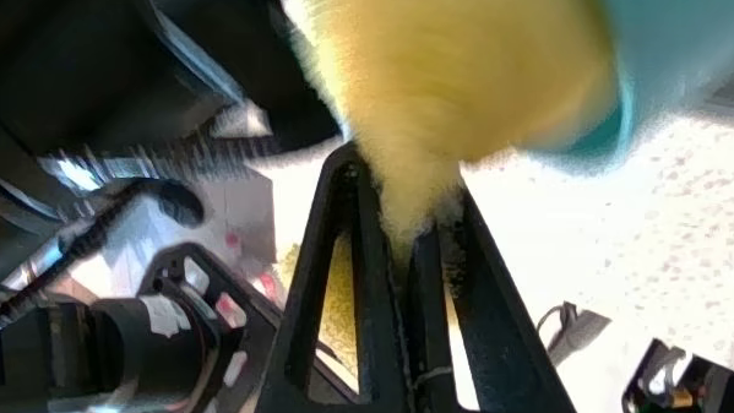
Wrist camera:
### Please report the distance between the lens and the surface at (x=99, y=124). Give it in cm.
20.0

### Please report the distance between the lens and the surface at (x=549, y=37). Give it in cm.
10.6

### Please report the distance between the lens and the surface at (x=623, y=382). Give it in cm.
115.1

